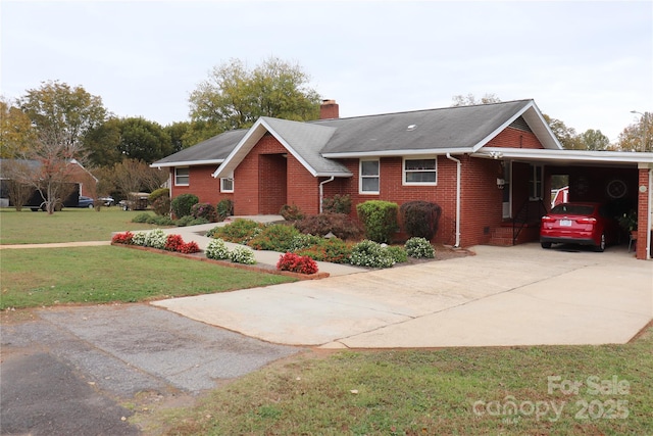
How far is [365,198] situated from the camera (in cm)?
1931

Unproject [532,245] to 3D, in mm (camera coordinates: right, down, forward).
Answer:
(6814, 913, 18031)

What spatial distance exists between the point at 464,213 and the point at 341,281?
7.55 meters

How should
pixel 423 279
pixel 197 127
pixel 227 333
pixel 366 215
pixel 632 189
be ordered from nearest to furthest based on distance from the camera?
pixel 227 333, pixel 423 279, pixel 366 215, pixel 632 189, pixel 197 127

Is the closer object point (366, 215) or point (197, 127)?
point (366, 215)

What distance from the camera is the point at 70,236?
18.2m

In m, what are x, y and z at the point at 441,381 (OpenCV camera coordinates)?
(1.04, 1.47, 4.91)

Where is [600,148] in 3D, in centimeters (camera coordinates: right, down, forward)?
(2897, -734, 5753)

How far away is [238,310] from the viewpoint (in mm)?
8008

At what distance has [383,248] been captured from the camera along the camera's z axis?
13.3m

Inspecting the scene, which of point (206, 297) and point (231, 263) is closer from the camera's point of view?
point (206, 297)

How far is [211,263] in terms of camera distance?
41.1ft

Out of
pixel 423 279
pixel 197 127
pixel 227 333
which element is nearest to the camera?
pixel 227 333

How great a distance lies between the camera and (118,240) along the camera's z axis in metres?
15.8

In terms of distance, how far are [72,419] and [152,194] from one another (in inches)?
1043

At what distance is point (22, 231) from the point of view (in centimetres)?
1978

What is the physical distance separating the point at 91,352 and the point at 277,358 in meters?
2.04

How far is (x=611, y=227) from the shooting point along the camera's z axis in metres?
17.3

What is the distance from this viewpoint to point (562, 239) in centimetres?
1595

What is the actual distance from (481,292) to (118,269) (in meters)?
7.22

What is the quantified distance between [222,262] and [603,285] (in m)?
7.93

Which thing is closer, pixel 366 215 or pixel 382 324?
pixel 382 324

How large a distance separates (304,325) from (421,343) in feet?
5.47
